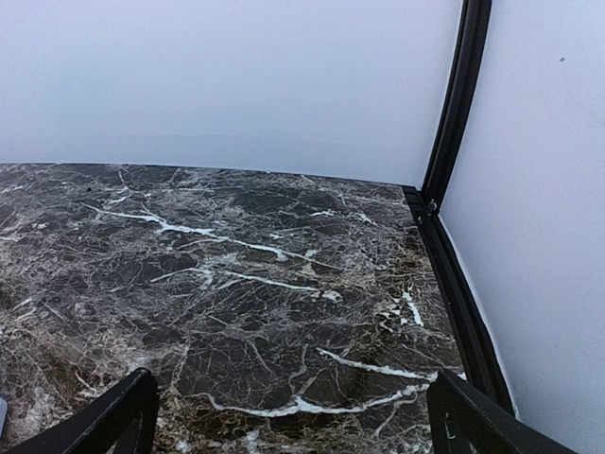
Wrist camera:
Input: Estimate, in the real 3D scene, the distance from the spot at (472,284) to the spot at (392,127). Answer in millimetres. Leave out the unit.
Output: 241
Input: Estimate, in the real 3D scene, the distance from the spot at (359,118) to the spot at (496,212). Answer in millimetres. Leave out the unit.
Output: 223
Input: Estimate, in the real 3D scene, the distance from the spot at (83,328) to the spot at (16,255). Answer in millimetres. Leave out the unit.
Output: 157
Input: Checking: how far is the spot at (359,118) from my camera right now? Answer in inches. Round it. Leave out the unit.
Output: 17
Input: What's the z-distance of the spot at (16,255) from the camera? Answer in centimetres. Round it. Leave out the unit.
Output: 27
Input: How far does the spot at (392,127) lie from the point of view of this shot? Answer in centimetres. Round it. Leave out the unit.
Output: 43
